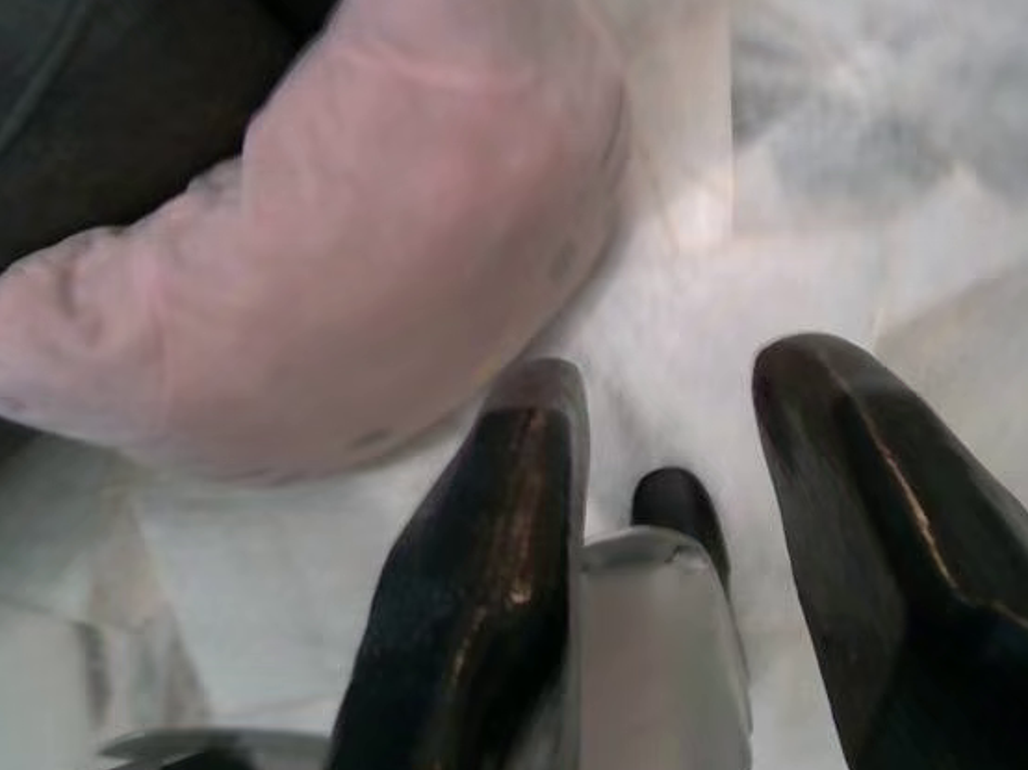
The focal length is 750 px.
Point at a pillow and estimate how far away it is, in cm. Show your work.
Location: (355, 275)
Edge pixels: (114, 445), (585, 17)
Size in the image = √((585 − 114)² + (445 − 17)²) = 636 px
Physical size ≈ 37.2 cm
Distance from the camera = focal length × physical size / size in the image = 750 × 37.2 / 636 = 43.9 cm
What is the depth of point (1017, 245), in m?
0.635
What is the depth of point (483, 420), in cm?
7.6
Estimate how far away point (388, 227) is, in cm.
40.9
